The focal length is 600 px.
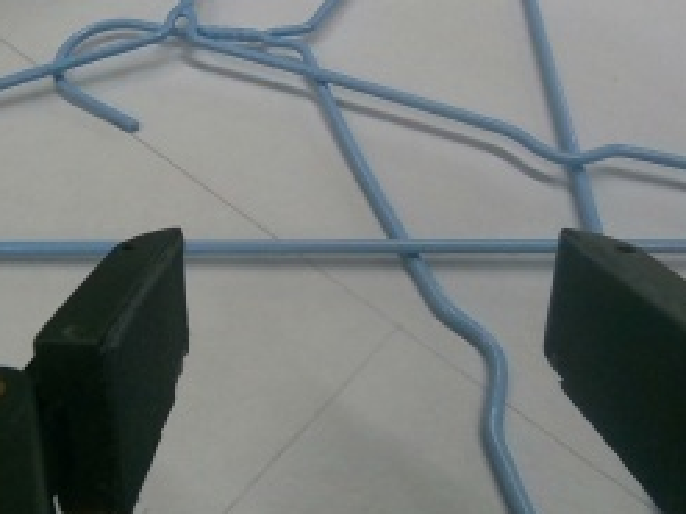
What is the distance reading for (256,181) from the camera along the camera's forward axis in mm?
202

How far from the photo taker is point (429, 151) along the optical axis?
21.2 cm

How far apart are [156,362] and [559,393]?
0.374ft

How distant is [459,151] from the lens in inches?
8.37

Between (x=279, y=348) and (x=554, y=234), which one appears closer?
(x=279, y=348)

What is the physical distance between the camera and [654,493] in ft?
0.261

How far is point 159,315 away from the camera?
0.084 meters

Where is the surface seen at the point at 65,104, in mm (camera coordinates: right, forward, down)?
(-107, 224, -59)

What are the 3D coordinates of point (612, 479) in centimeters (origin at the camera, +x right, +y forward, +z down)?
(6.4, 14.7, 5.3)

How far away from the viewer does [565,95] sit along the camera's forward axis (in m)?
0.231

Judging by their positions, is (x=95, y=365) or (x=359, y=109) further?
(x=359, y=109)

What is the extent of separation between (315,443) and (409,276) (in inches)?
2.25

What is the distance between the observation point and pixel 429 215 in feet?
0.639

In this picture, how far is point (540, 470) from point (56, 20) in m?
0.257

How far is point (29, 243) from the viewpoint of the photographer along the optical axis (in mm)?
184

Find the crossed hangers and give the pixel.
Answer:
(351,159)

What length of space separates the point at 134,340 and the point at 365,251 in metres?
0.117

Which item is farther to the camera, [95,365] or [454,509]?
[454,509]
